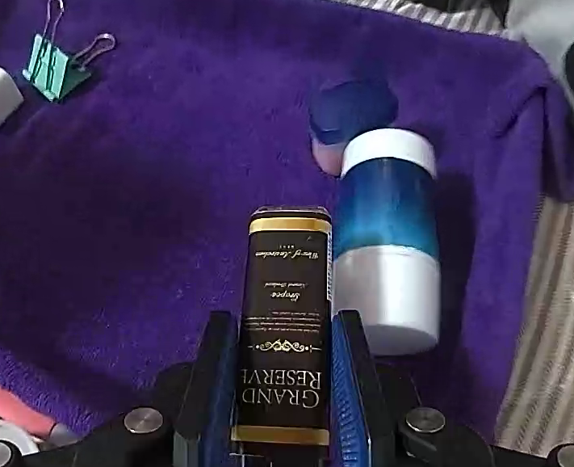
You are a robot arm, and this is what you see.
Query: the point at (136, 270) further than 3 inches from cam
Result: yes
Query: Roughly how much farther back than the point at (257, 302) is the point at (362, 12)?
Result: approximately 3.6 inches
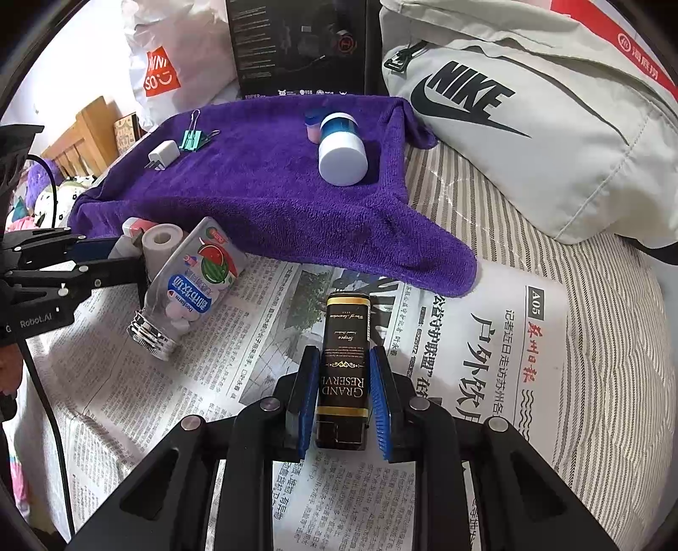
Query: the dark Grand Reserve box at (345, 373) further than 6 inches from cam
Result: no
